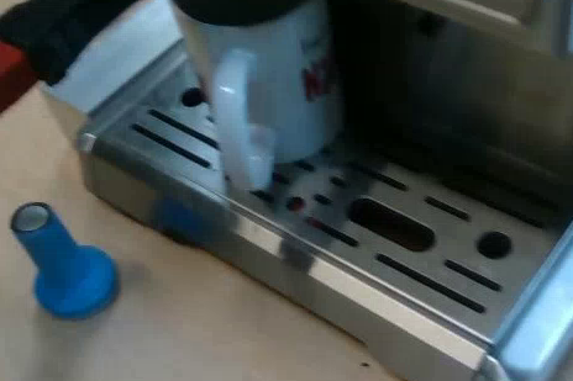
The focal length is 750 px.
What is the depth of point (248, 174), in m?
0.39
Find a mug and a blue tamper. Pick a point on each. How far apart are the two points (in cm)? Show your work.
Mug: at (268, 75), depth ≈ 39.2 cm
Blue tamper: at (64, 266), depth ≈ 44.2 cm
Offset across the image ≈ 15.8 cm
Depth offset = 44.2 − 39.2 = 5.0 cm
Total distance = √(offset across the image² + depth offset²) = √(15.8² + 5.0²) = 16.6 cm
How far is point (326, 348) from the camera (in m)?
0.44
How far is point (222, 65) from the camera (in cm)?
37.6
